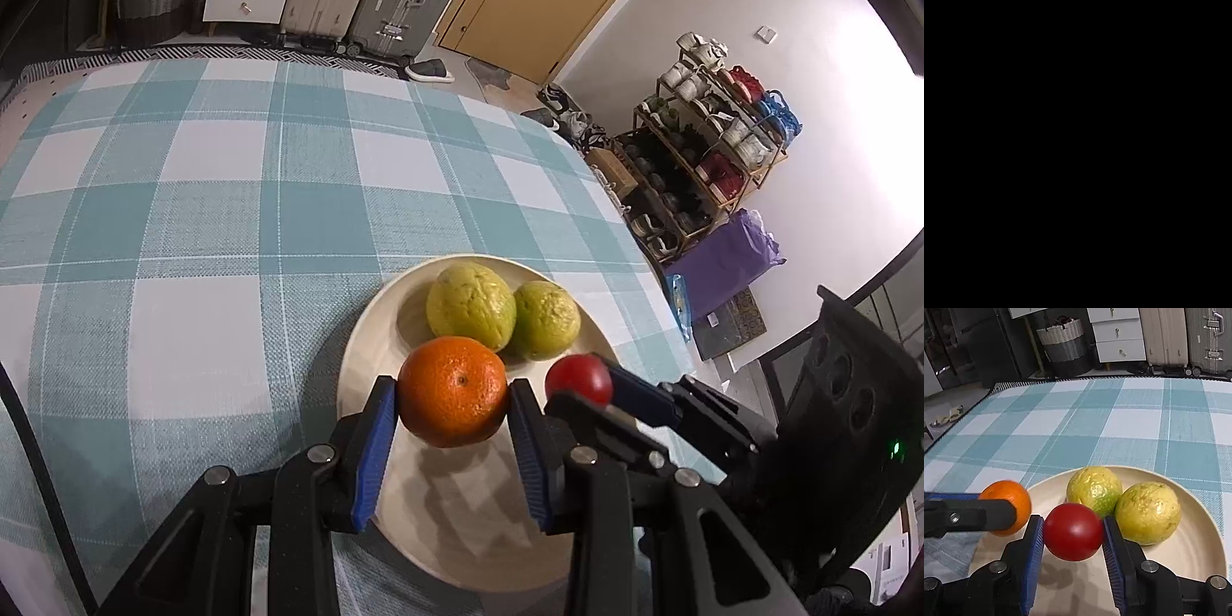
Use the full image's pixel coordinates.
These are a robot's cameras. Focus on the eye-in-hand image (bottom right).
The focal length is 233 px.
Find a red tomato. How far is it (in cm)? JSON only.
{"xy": [1073, 532], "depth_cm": 11.0}
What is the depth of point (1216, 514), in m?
0.18
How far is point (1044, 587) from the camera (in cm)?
16.7
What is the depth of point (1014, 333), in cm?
166.9
